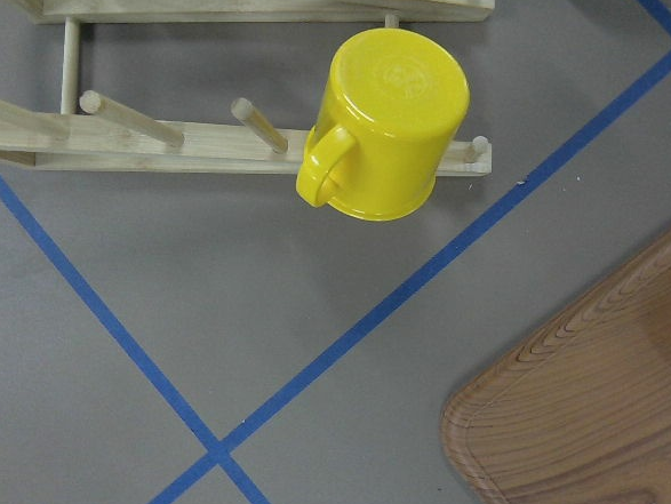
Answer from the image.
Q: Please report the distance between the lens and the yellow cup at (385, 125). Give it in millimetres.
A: I'd estimate 229 mm.
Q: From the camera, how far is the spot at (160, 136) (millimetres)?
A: Around 264 mm.
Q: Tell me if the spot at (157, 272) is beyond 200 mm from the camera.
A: yes
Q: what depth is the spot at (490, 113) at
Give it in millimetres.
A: Close to 336 mm.
